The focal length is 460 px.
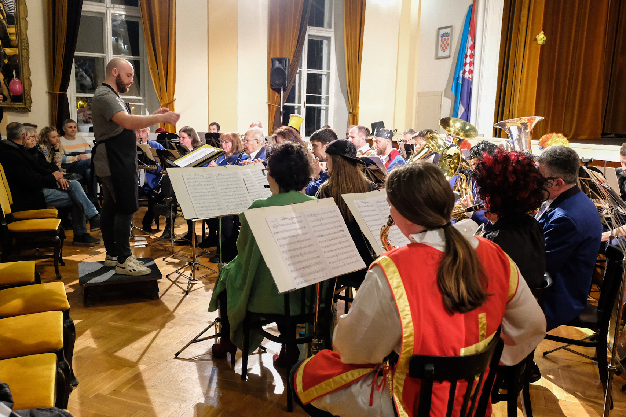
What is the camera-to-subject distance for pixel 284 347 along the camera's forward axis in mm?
2637

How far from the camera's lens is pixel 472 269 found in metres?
1.22

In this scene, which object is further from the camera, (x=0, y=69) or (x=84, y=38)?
(x=84, y=38)

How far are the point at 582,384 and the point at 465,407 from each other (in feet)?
5.35

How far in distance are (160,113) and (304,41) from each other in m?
5.73

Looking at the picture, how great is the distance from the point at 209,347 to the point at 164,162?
2.52 m

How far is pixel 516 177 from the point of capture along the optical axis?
1833 mm

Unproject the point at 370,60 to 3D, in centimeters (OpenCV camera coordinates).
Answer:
(112, -286, 898)

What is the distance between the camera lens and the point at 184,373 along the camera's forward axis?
8.07 ft

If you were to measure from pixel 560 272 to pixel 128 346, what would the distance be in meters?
2.38

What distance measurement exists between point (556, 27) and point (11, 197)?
7764 millimetres

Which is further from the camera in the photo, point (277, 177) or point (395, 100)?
point (395, 100)

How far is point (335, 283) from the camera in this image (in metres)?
2.22

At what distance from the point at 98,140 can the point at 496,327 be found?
9.61ft

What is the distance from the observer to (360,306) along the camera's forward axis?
122 centimetres

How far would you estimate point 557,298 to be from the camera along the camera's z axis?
218 cm

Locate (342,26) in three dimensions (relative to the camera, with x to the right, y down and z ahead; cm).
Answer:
(56, -350, 893)

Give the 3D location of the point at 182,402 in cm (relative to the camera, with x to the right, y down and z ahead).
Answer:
(-62, 92, 219)

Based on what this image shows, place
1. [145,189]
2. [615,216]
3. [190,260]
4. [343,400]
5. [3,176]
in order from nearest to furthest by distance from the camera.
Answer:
[343,400]
[615,216]
[3,176]
[190,260]
[145,189]

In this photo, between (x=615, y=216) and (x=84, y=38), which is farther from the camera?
(x=84, y=38)

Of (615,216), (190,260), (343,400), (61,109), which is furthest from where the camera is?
(61,109)

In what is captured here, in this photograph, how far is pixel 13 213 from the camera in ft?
13.6

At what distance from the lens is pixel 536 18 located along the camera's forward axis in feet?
22.8
